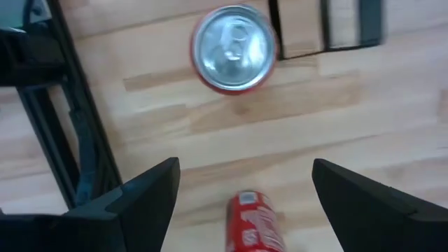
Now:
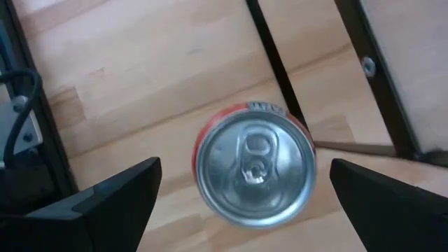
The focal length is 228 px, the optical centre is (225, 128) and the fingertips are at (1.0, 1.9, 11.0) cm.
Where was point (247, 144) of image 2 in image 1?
[231, 32]
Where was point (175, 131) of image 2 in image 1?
[170, 31]
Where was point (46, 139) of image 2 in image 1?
[54, 17]
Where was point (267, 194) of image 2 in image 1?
[240, 69]
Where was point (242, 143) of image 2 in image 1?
[228, 31]
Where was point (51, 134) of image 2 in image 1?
[57, 14]
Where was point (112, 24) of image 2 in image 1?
out of view
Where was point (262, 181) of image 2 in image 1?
[238, 59]
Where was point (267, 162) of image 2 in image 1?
[242, 47]
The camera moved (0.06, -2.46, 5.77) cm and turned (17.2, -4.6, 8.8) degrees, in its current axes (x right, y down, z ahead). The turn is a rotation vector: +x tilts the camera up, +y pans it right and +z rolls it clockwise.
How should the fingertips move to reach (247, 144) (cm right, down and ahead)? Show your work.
Match in image 1: (231, 32)
Lens distortion: small
Without the rotation = (231, 32) rotated by (-17.2, 4.6, -8.8) degrees = (240, 104)
Parallax in y = 104 − 144 = -40 px
Pixels from centre = 104 − 128 = -24 px
Depth = (focal length × move down − pixels from centre × move ahead) / parallax = (228 × (-2.46) − (-24) × 5.77) / (-40) = (-560.88 − (-138.48)) / (-40) = -422.4 / (-40) = 10.6 cm
Right of the camera = (x − centre x) × depth / focal length = (247 − 225) × 10.6 / 228 = 1.0 cm
Down from the camera = (y − centre y) × depth / focal length = (144 − 128) × 10.6 / 228 = 0.7 cm
From the fingertips = (right, down, depth) − fingertips = (1.0, 0.7, 10.6) − (1.0, 1.9, 11.0) = (0.0, -1.2, -0.4) cm
If I closed now, would that point be between the fingertips? maybe
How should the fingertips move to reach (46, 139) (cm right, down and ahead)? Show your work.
Match in image 1: (54, 17)
Lens distortion: small
Without the rotation = (54, 17) rotated by (-17.2, 4.6, -8.8) degrees = (84, 118)
Parallax in x = 84 − 46 = 38 px
Pixels from centre = 84 − 225 = -141 px
Depth = (focal length × move right − pixels from centre × move ahead) / parallax = (228 × 0.06 − (-141) × 5.77) / 38 = (13.68 − (-813.57)) / 38 = 827.25 / 38 = 21.8 cm
Right of the camera ≈ -17.4 cm
Down from the camera ≈ 1.1 cm
From the fingertips = (right, down, depth) − fingertips = (-17.4, 1.1, 21.8) − (1.0, 1.9, 11.0) = (-18.4, -0.8, 10.8) cm
If I closed now, would that point be between the fingertips? no
